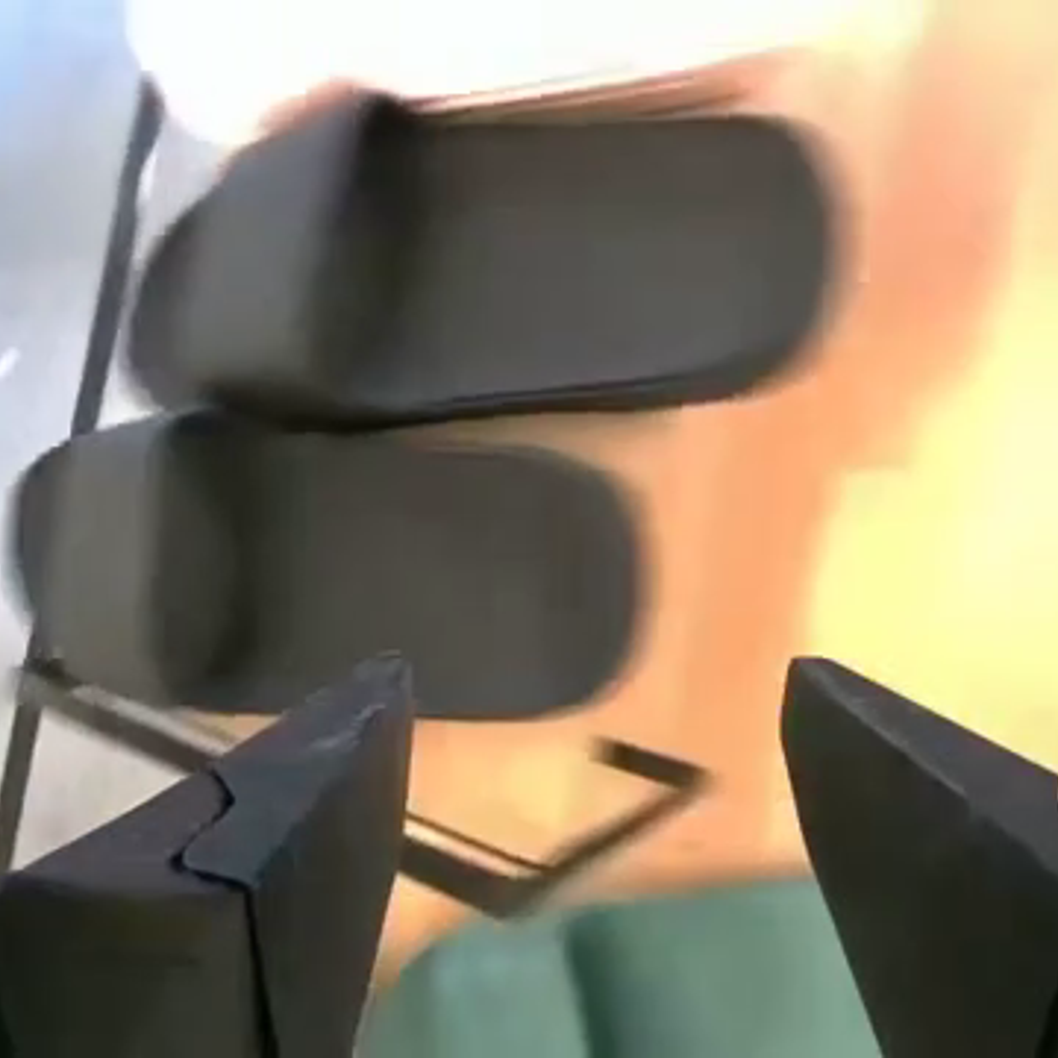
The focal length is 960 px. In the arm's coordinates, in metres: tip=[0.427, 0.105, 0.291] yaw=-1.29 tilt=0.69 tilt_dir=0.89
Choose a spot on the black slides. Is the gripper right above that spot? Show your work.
Black slides: pixel (433, 265)
Where the gripper would land: (856, 724)
Gap right in the image: about -0.085 m
Gap up in the image: about 0.124 m
Image right, in the arm's axes = (cos(yaw), sin(yaw)) = (cos(-1.29), sin(-1.29)) = (0.277, -0.961)
Image up, in the arm's axes = (-sin(yaw), cos(yaw)) = (0.961, 0.277)
Move = gap right * image right + gap up * image up = -0.085 * (0.277, -0.961) + 0.124 * (0.961, 0.277) = (0.096, 0.116) m
Goal = tip + move = (0.427, 0.105) + (0.096, 0.116) = (0.523, 0.221) m
Distance to move = sqrt(0.096^2 + 0.116^2) = 0.151 m
Lined up (within 0.02 m)? 0.151 >= 0.02, so no
